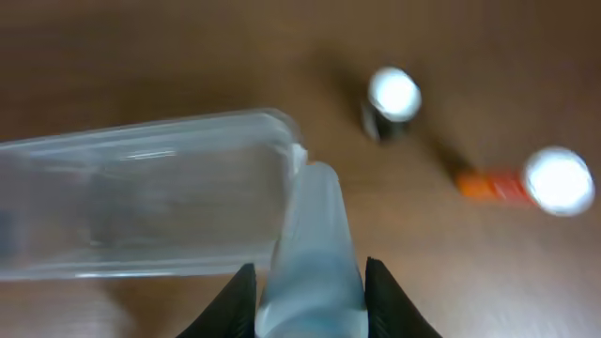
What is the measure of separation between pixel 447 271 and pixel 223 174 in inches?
10.69

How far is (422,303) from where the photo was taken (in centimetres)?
32.0

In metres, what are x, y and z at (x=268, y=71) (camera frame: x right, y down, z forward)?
(-0.036, -0.117, 0.372)

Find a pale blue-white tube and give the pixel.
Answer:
(315, 216)

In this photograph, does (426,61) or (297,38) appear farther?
(297,38)

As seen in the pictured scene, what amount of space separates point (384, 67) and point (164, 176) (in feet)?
0.974

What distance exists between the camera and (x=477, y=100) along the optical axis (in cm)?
32.9

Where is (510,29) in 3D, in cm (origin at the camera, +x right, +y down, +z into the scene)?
(23.3, -15.2, 33.1)

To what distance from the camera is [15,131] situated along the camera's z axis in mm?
426

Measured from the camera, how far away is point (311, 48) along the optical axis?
1.199 feet

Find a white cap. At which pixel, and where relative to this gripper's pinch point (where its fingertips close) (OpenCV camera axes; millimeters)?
(539, 181), offset (156, -26, 99)

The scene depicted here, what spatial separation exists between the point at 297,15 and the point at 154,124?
226 mm

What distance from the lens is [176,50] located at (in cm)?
39.6

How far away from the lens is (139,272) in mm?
376

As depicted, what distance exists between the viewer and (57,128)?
0.415 m

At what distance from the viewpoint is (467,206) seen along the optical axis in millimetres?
321

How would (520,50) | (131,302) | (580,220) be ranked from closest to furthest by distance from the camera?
(580,220) → (520,50) → (131,302)

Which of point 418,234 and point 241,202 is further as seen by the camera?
point 241,202

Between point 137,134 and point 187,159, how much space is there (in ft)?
0.302
